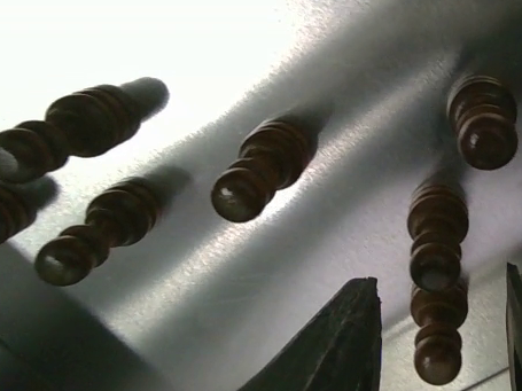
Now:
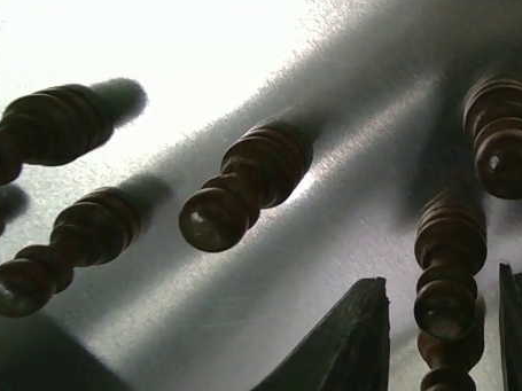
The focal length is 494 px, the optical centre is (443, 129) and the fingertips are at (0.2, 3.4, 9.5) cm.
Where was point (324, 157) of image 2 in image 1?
[327, 146]
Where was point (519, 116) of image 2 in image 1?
[493, 103]
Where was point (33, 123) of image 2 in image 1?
[75, 118]
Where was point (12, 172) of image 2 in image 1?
[61, 160]
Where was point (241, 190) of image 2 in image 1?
[262, 170]
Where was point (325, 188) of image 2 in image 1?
[328, 173]
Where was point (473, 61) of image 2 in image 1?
[454, 61]
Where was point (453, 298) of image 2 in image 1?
[442, 257]
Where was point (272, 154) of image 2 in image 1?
[283, 142]
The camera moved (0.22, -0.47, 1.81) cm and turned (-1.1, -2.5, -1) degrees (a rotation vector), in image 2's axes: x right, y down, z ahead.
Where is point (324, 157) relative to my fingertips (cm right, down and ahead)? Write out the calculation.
Same point in image 1: (327, 146)
Lens distortion: small
With the camera's turn undone = (327, 146) rotated by (1.1, 2.5, 1) degrees = (349, 135)
Shift in x = 349 − 324 = 25 px
Pixels from centre = 349 − 443 = -94 px
Depth = (focal length × move right − pixels from centre × move ahead) / shift = (494 × 0.22 − (-94) × 1.81) / 25 = (108.68 − (-170.14)) / 25 = 278.82 / 25 = 11.2 cm
Right of the camera = (x − centre x) × depth / focal length = (324 − 443) × 11.2 / 494 = -2.7 cm
Down from the camera = (y − centre y) × depth / focal length = (157 − 129) × 11.2 / 494 = 0.6 cm
Offset = (right, down, depth) − fingertips = (-2.7, 0.6, 11.2) − (0.2, 3.4, 9.5) = (-2.9, -2.8, 1.7) cm
If I closed now, would that point be between the fingertips? no
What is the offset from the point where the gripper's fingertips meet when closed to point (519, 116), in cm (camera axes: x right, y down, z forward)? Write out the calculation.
Same point in image 1: (493, 103)
Lens distortion: small
With the camera's turn undone = (493, 103) rotated by (1.1, 2.5, 1) degrees = (515, 94)
Shift in y = 94 − 116 = -22 px
Pixels from centre = 94 − 129 = -35 px
Depth = (focal length × move down − pixels from centre × move ahead) / shift = (494 × (-0.47) − (-35) × 1.81) / (-22) = (-232.18 − (-63.35)) / (-22) = -168.83 / (-22) = 7.7 cm
Right of the camera = (x − centre x) × depth / focal length = (519 − 443) × 7.7 / 494 = 1.2 cm
Down from the camera = (y − centre y) × depth / focal length = (116 − 129) × 7.7 / 494 = -0.2 cm
Offset = (right, down, depth) − fingertips = (1.2, -0.2, 7.7) − (0.2, 3.4, 9.5) = (1.0, -3.6, -1.8) cm
If I closed now, would that point be between the fingertips? no
